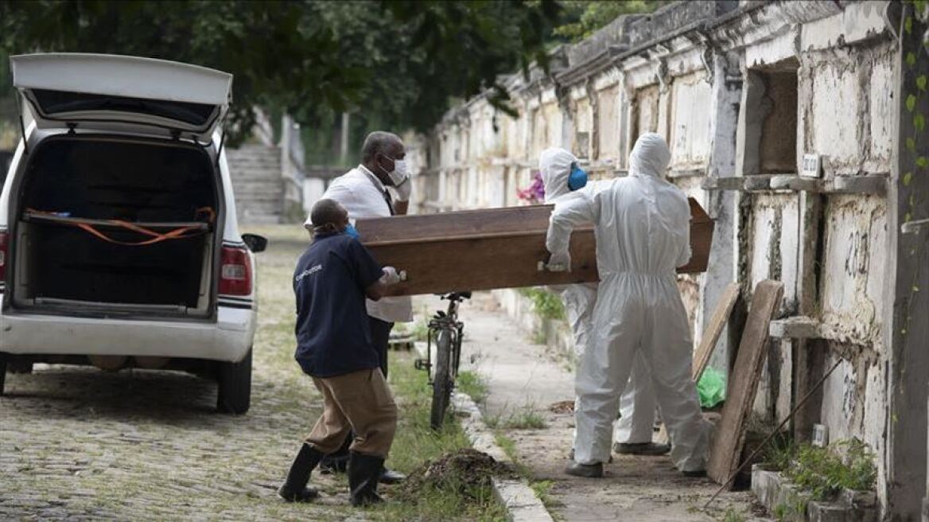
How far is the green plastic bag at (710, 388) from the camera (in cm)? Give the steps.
Endpoints: (709, 367), (709, 409)
Actual size ≈ 25.1 cm
Apparent size = 409 - 367 = 42 px
Focal length ≈ 3010 px
Distance from the camera = focal length · actual size / apparent size = 3010 · 25.1 / 42 = 1798.8 cm
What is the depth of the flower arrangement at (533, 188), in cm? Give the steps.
Endpoints: (535, 170), (535, 204)
Actual size ≈ 31.5 cm
Apparent size = 204 - 170 = 34 px
Distance from the camera = focal length · actual size / apparent size = 3010 · 31.5 / 34 = 2788.7 cm
